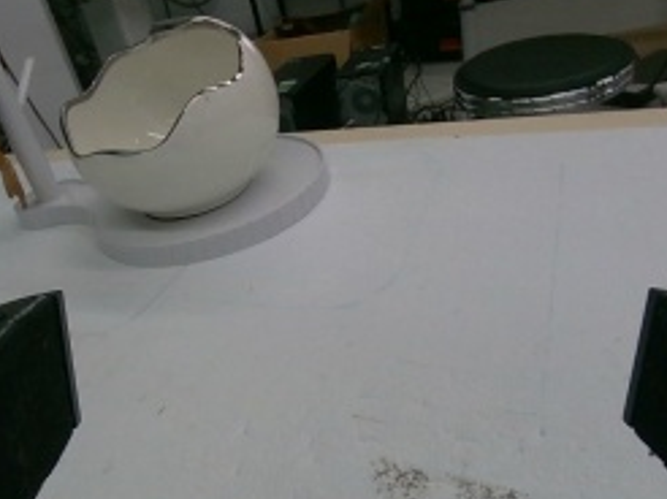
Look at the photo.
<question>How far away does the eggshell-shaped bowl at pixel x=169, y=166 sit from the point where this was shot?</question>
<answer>32.6 centimeters</answer>
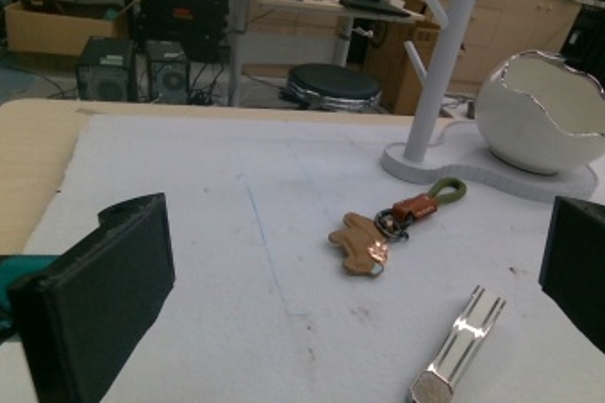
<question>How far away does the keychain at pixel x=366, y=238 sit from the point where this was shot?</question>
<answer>26.5 centimeters</answer>
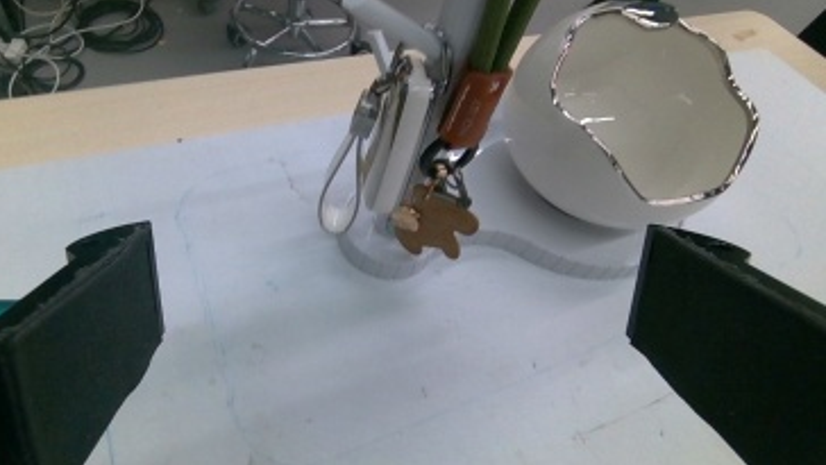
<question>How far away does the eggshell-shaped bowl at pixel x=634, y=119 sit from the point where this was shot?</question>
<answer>32.1 centimeters</answer>
